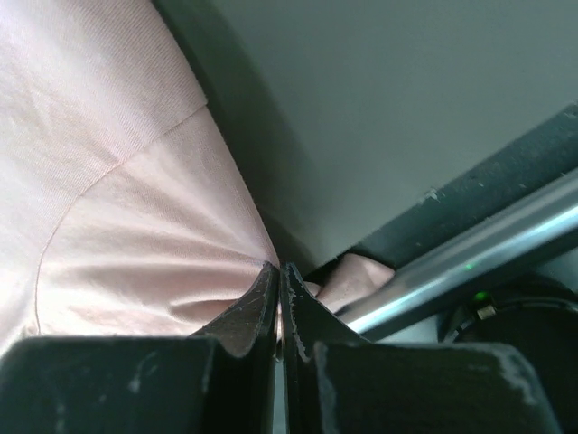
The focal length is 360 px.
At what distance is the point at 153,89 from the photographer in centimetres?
12.5

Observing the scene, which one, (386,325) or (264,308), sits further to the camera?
(386,325)

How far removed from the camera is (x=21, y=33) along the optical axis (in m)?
0.12

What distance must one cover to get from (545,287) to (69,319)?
0.781 ft

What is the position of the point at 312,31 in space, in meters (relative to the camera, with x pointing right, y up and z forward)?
(0.008, 0.063, 0.117)

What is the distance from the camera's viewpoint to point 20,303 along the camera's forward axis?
19.0 cm

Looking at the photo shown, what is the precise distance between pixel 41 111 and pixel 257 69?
8.6cm

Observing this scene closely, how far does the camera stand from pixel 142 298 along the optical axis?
170 millimetres

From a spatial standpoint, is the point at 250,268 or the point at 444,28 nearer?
the point at 444,28

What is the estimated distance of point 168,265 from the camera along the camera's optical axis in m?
0.17

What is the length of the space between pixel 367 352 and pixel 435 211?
0.15 meters

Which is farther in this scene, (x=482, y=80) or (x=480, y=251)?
(x=480, y=251)

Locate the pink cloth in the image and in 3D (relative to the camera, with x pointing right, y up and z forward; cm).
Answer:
(117, 181), at (-7.1, 1.6, 14.7)

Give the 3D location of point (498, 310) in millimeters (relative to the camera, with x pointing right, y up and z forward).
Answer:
(90, -39, 151)

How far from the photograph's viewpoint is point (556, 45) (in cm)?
11.1

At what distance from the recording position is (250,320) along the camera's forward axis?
3.33 inches

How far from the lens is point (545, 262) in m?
0.15

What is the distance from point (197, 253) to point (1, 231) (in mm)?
96
